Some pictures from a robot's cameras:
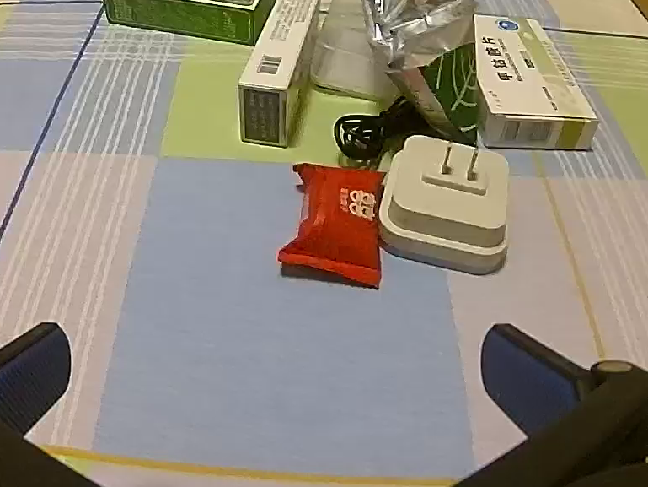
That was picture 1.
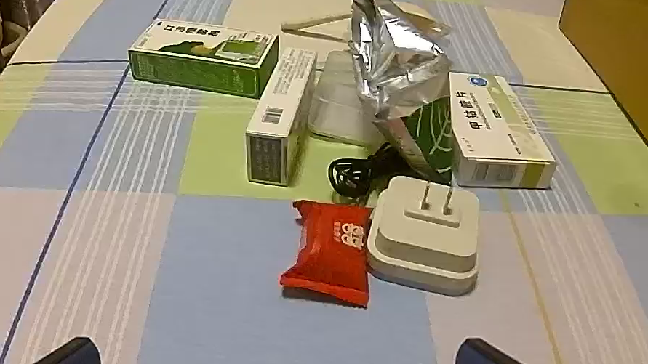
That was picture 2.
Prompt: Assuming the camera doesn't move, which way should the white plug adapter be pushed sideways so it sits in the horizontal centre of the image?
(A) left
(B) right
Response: A

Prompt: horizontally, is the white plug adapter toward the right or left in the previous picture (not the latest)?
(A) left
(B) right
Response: B

